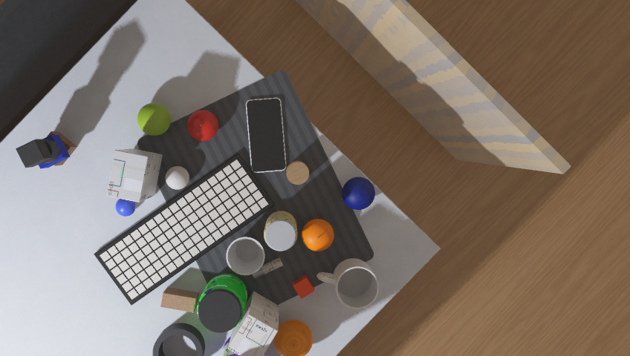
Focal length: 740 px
As far as I can tell, the box located at [180, 300] is 4.8 ft from the camera.
The z-distance from the camera to the cup located at [245, 256] is 5.0 ft.
The point at [212, 187] is at a depth of 4.9 ft.
Of the point at [516, 181] and the point at [126, 282], the camera is farther from the point at [516, 181].
Along the camera's viewing axis, the battery located at [268, 268] is 5.0 ft out.
Seen from the camera, the point at [112, 186] lies at a depth of 4.4 ft.
The point at [14, 271] is at a depth of 5.0 ft.
Measured from the camera, the point at [366, 301] is 4.8 ft away.
